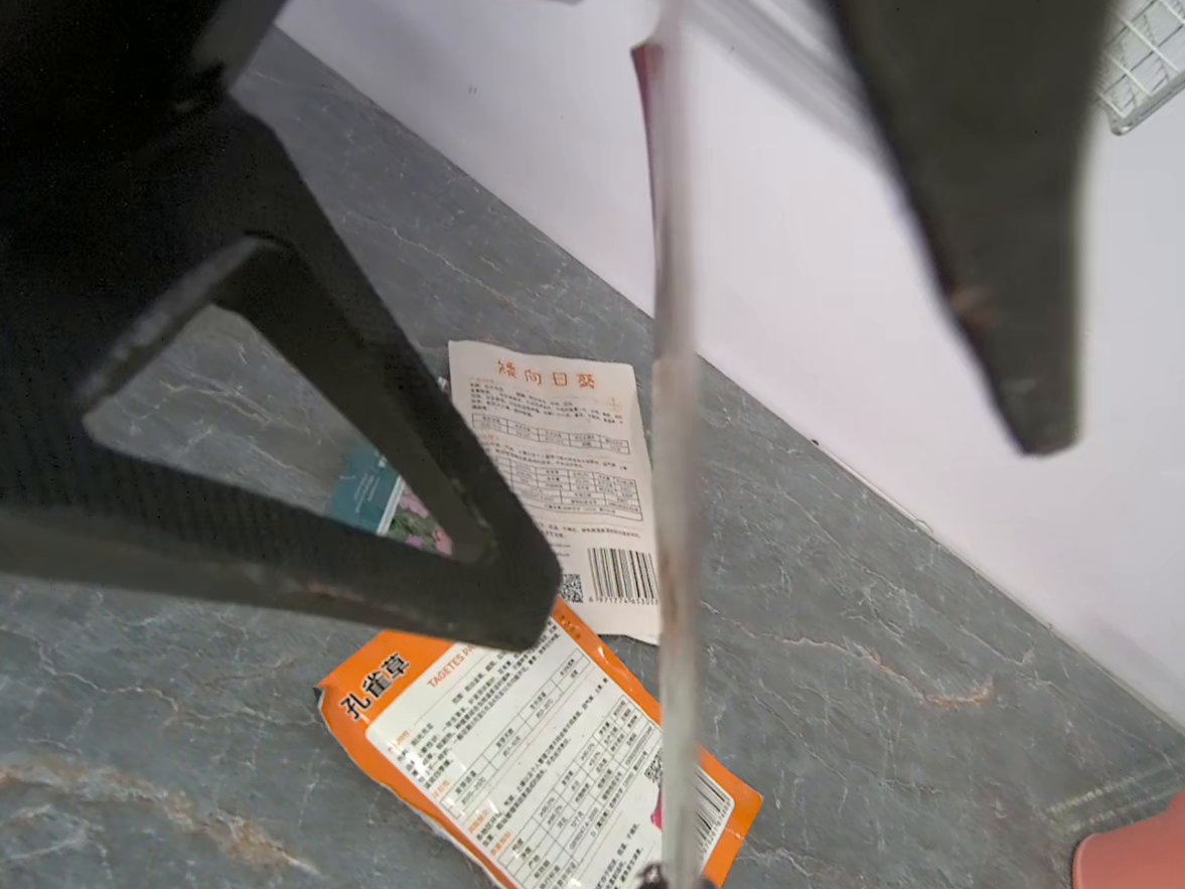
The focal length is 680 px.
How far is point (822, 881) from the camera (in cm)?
32.0
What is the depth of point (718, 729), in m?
0.339
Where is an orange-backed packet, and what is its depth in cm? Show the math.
Position in the image: (543, 789)
Endpoints: (456, 843), (626, 669)
Apparent span = sqrt((626 - 456)**2 + (843 - 669)**2) = 243 px
Physical span ~ 10.2 cm
Distance = focal length * physical span / apparent span = 680 * 10.2 / 243 = 28.5 cm
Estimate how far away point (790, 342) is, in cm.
49.0
